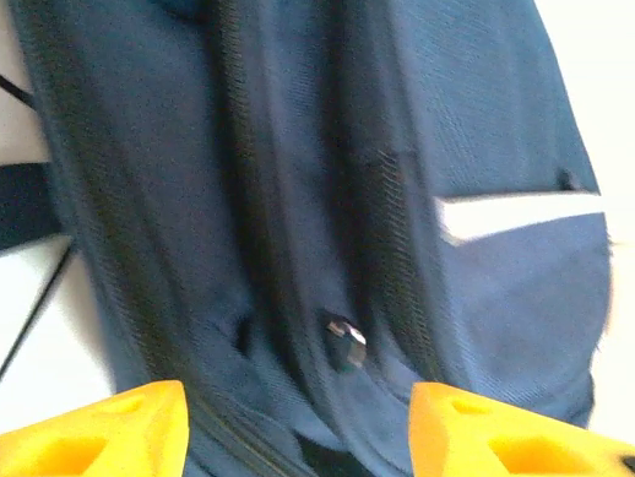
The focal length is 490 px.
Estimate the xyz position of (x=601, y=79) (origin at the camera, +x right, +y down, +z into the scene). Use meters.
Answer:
(0.341, -0.192, 0.594)

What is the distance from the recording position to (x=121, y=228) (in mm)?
114

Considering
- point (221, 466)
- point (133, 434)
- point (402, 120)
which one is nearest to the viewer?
point (133, 434)

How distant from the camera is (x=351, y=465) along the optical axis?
0.146 m

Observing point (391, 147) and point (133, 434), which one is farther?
point (391, 147)

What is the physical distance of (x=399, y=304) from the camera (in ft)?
0.377

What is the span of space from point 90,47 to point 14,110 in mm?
65

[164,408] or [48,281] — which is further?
[48,281]

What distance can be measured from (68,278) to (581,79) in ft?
2.078

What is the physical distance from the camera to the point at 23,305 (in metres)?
0.150

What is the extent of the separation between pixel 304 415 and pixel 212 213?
0.059 m

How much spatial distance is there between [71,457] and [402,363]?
3.07 inches

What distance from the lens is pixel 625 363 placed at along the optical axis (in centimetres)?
78.9

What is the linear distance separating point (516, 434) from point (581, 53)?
0.618m

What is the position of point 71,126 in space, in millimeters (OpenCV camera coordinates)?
(-58, -26, 110)

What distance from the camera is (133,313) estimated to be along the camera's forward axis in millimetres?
119

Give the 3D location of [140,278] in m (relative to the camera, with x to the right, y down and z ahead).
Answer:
(-0.043, 0.010, 0.116)

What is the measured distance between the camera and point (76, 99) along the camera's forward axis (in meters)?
0.109

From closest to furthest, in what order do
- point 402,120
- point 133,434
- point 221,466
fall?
point 133,434 < point 402,120 < point 221,466

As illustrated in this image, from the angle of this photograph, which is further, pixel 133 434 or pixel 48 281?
pixel 48 281

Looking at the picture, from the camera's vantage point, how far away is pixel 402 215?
0.109 metres

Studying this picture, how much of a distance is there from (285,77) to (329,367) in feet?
0.228

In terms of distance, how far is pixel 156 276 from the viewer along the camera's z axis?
0.116m
